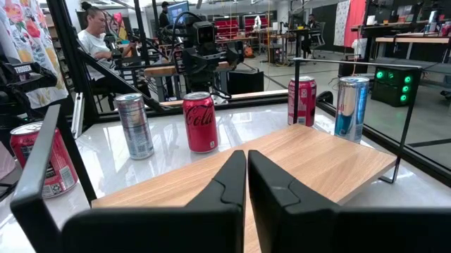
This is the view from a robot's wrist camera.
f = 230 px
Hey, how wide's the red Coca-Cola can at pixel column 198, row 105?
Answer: 62 mm
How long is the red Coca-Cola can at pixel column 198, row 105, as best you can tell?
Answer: 128 mm
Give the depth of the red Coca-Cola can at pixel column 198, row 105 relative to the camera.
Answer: 455 mm
